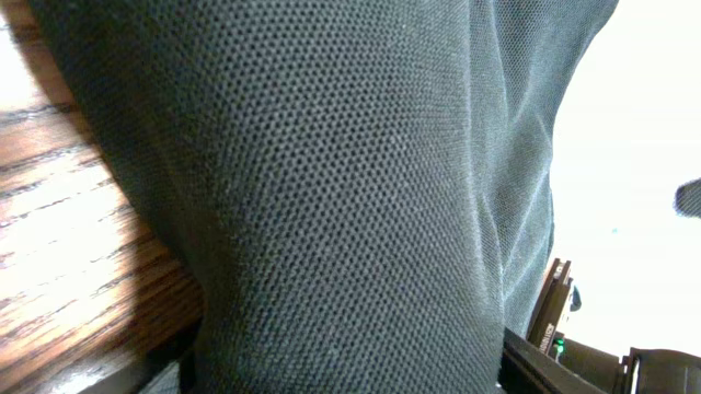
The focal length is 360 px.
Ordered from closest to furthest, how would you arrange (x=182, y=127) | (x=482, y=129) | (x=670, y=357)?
(x=182, y=127) → (x=482, y=129) → (x=670, y=357)

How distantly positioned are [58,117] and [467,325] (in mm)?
85

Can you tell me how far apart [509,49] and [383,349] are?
144 millimetres

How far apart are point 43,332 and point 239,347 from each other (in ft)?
0.124

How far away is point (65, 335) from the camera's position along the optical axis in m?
0.068

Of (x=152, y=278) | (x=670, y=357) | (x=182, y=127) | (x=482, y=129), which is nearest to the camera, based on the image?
(x=182, y=127)

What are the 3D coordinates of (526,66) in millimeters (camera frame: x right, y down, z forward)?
(79, -60, 161)

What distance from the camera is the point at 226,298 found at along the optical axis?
63 mm

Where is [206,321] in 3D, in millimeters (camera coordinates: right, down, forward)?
(-28, 24, 69)

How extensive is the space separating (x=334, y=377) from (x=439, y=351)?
0.066ft

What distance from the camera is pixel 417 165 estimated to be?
0.065m

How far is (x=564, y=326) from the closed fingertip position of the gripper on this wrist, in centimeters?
43.6

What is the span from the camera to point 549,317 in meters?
0.393

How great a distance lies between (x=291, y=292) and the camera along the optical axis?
60 mm

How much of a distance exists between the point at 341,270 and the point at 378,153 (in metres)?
0.021

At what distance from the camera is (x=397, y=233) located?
63mm

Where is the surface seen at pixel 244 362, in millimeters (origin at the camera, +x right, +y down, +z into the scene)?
(-19, 29, 63)

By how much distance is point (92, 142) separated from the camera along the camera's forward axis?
6.7 cm

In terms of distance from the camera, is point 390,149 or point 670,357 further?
point 670,357

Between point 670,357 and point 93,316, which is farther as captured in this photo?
point 670,357

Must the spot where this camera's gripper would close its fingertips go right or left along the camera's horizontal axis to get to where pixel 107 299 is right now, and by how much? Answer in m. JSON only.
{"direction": "left", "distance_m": 0.049}

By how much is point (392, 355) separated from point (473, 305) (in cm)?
2.0

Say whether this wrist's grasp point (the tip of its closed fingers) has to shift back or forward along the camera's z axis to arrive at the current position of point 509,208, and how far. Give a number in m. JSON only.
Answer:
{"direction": "forward", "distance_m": 0.074}

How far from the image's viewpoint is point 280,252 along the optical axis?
0.194 feet

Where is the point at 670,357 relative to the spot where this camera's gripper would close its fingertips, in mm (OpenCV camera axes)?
(283, 107, 216)

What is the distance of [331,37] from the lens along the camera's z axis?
56 mm

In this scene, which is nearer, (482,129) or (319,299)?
(319,299)
